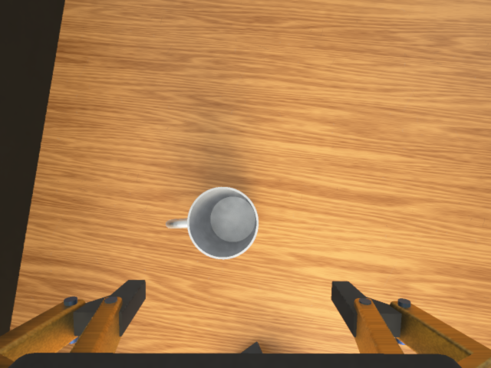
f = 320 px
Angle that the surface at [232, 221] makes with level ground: 0°
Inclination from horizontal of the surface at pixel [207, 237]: 85°
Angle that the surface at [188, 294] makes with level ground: 0°
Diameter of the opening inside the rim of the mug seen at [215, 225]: 7.5 centimeters
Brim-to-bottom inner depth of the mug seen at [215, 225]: 8.6 centimeters
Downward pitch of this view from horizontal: 84°
